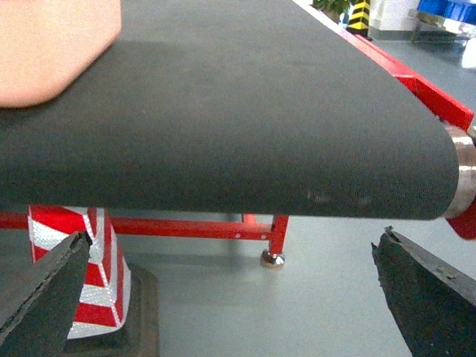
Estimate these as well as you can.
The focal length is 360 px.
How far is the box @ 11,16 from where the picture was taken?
27.2 cm
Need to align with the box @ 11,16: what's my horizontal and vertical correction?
left 15.6 cm, up 3.0 cm
